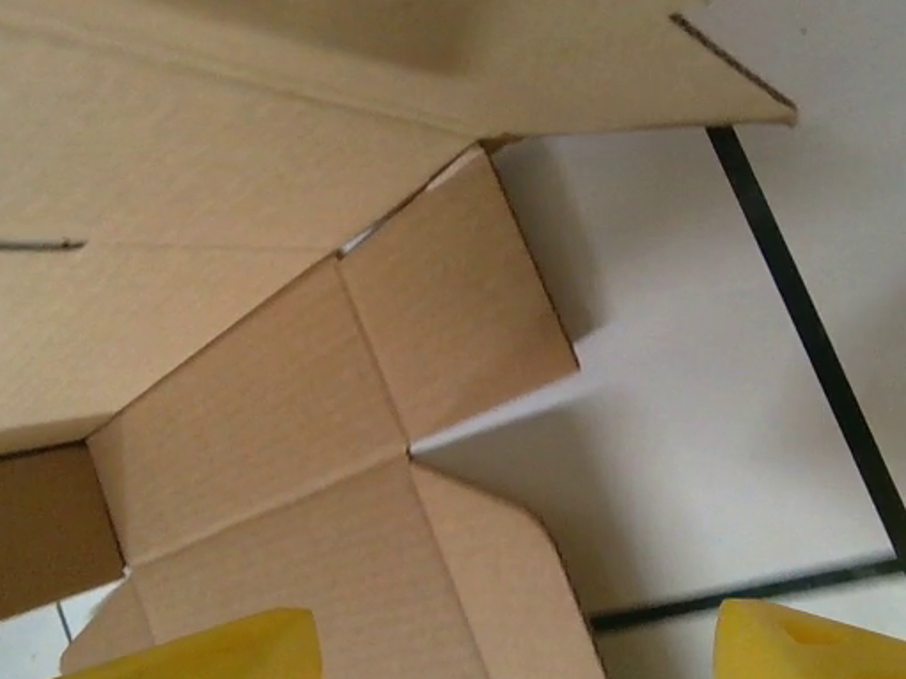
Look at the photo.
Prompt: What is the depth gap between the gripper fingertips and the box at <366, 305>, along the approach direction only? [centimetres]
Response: 8.4 cm in the pointing direction.

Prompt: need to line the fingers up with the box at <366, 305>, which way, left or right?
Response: Left, I think.

